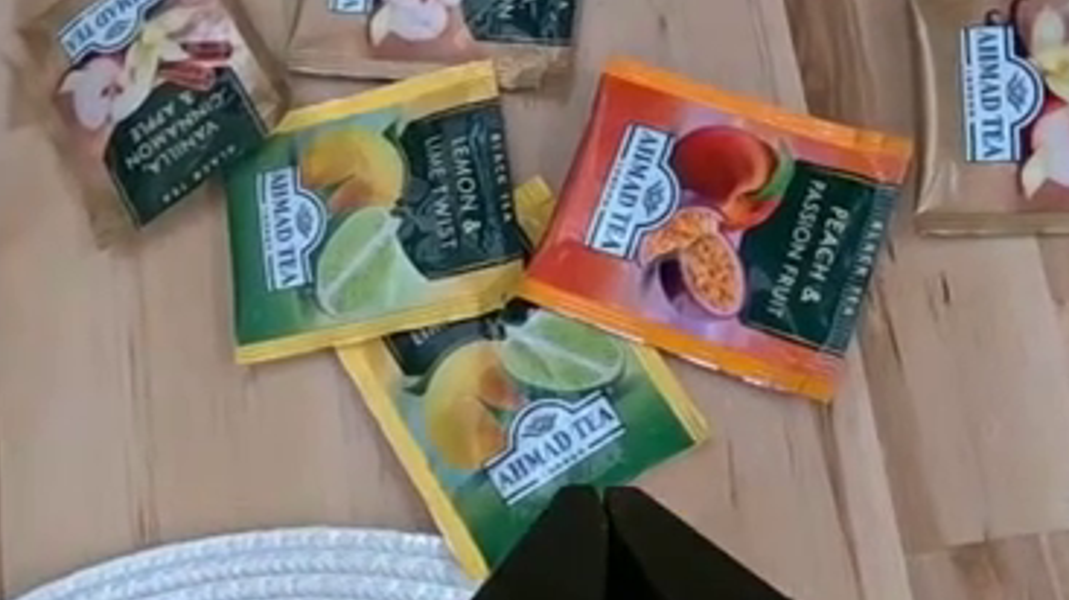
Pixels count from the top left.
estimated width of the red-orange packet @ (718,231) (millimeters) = 73
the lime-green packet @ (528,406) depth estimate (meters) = 0.221
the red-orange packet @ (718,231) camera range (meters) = 0.222
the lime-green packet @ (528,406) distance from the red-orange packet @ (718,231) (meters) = 0.061
